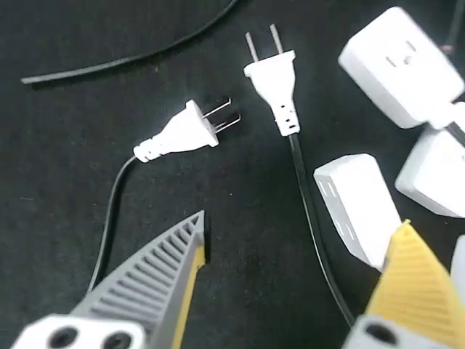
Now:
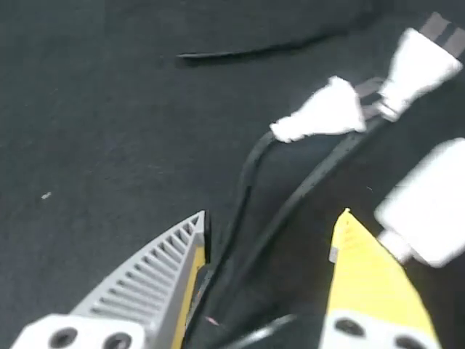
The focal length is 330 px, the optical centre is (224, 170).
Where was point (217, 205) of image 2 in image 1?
[86, 229]
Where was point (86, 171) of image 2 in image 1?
out of view
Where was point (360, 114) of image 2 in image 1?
[213, 129]
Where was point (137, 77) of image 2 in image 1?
out of view
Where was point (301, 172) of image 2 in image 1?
[167, 188]
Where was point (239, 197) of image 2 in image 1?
[107, 219]
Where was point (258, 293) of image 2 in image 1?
hidden
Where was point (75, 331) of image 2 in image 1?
on the gripper
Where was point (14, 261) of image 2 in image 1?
out of view
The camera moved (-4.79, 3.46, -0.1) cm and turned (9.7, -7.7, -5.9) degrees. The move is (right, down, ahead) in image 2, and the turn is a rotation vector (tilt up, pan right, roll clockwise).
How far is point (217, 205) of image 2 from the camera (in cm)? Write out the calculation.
In image 1: (86, 229)
Lens distortion: small
Without the rotation = (86, 229) rotated by (-9.7, 7.7, 5.9) degrees = (123, 272)
Disparity in x = 123 - 217 = -94 px
Pixels from centre = 123 - 224 = -101 px
Depth = (focal length * move right - pixels from centre * move ahead) / disparity = (330 * (-4.79) - (-101) * (-0.1)) / (-94) = (-1580.7 - 10.1) / (-94) = -1590.8 / (-94) = 16.9 cm
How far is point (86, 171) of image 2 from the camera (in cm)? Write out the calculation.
In image 1: out of view, so can't triangulate
Estimated depth ≈ 18.0 cm
